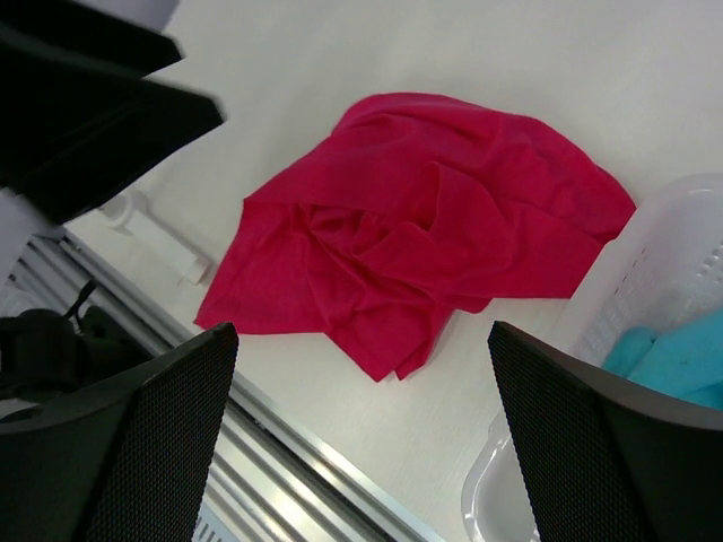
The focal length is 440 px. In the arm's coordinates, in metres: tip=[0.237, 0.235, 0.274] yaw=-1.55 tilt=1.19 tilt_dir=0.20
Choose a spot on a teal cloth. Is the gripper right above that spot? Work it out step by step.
Teal cloth: pixel (679, 361)
Spot straight below the gripper: (489, 375)
Gap right in the picture ≈ 0.131 m
Gap up in the picture ≈ 0.001 m
Picture right, in the arm's axes = (cos(yaw), sin(yaw)) = (cos(-1.55), sin(-1.55)) = (0.021, -1.000)
Picture up, in the arm's axes = (-sin(yaw), cos(yaw)) = (1.000, 0.021)
Move = gap right × picture right + gap up × picture up = 0.131 × (0.021, -1.000) + 0.001 × (1.000, 0.021) = (0.004, -0.131) m
Target = tip + move = (0.237, 0.235) + (0.004, -0.131) = (0.241, 0.104) m
Length of the move = √(0.004² + (-0.131)²) = 0.131 m
Lined up (within 0.02 m)? 0.131 ≥ 0.02, so no
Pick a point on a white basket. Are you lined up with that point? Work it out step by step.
White basket: pixel (656, 277)
Spot straight below the gripper: (489, 375)
Gap right in the picture ≈ 0.129 m
Gap up in the picture ≈ 0.061 m
Picture right, in the arm's axes = (cos(yaw), sin(yaw)) = (cos(-1.55), sin(-1.55)) = (0.021, -1.000)
Picture up, in the arm's axes = (-sin(yaw), cos(yaw)) = (1.000, 0.021)
Move = gap right × picture right + gap up × picture up = 0.129 × (0.021, -1.000) + 0.061 × (1.000, 0.021) = (0.064, -0.128) m
Target = tip + move = (0.237, 0.235) + (0.064, -0.128) = (0.301, 0.107) m
Length of the move = √(0.064² + (-0.128)²) = 0.143 m
Lined up (within 0.02 m)? 0.143 ≥ 0.02, so no
